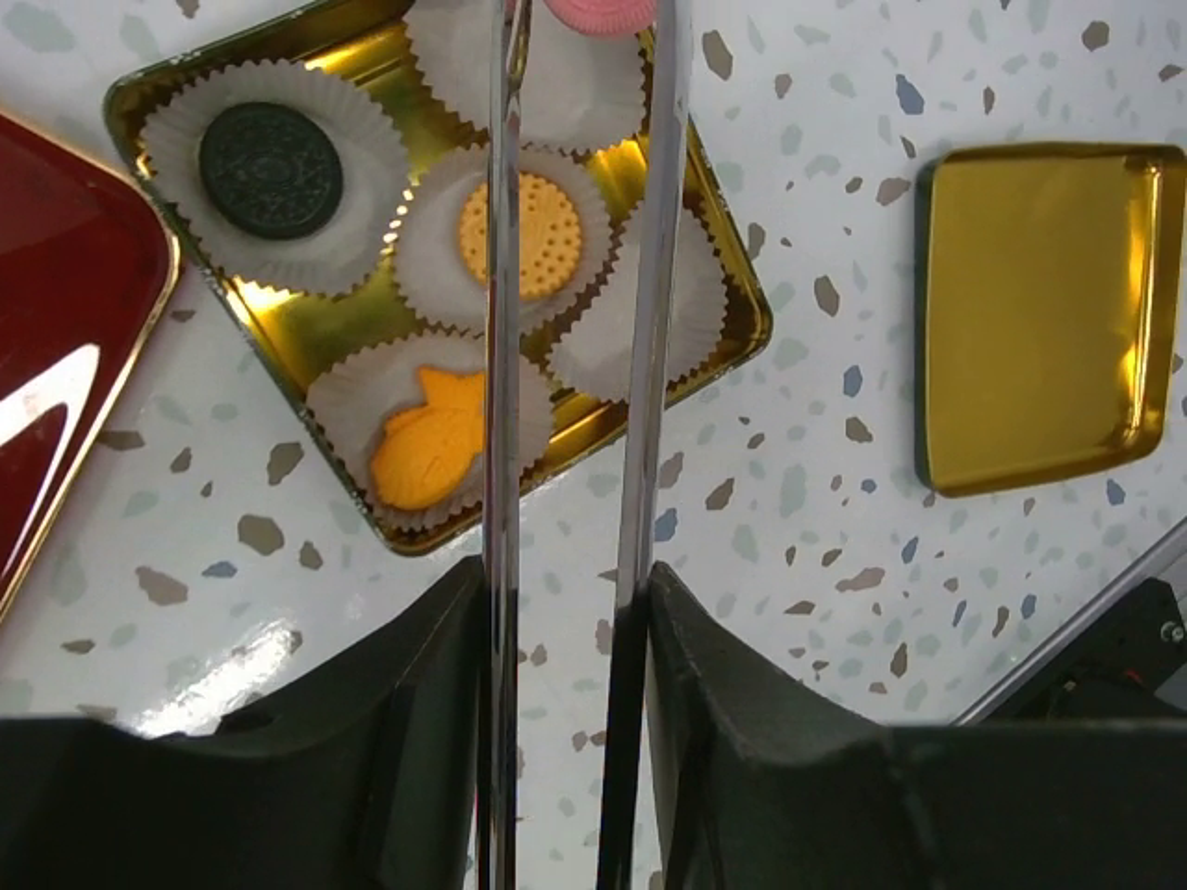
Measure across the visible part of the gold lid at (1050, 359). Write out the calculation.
True size ≈ 18.2 cm
Edges: (1050, 143), (1050, 481)
Size in the image = 481 - 143 = 338 px
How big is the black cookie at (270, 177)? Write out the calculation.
True size ≈ 4.5 cm
Edges: (270, 102), (270, 240)
Size in the image = 240 - 102 = 138 px
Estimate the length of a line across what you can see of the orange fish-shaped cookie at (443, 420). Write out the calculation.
True size ≈ 6.2 cm
Edges: (390, 509), (473, 371)
Size in the image = sqrt((473 - 390)^2 + (509 - 371)^2) = 161 px
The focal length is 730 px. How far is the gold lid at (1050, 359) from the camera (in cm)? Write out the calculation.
Depth = focal length * true size / size in the image = 730 * 18.2 / 338 = 39.3 cm
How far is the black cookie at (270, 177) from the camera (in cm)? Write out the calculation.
Depth = focal length * true size / size in the image = 730 * 4.5 / 138 = 23.8 cm
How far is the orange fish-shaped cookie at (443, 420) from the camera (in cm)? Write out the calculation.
Depth = focal length * true size / size in the image = 730 * 6.2 / 161 = 28.1 cm
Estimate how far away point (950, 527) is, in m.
0.40
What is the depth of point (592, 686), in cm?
34.6
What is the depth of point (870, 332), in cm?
36.1
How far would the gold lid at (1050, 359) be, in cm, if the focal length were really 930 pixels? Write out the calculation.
Depth = focal length * true size / size in the image = 930 * 18.2 / 338 = 50.1 cm
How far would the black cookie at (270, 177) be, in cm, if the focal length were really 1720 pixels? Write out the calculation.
Depth = focal length * true size / size in the image = 1720 * 4.5 / 138 = 56.1 cm
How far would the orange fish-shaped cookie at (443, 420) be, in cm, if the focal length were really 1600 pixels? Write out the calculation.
Depth = focal length * true size / size in the image = 1600 * 6.2 / 161 = 61.6 cm
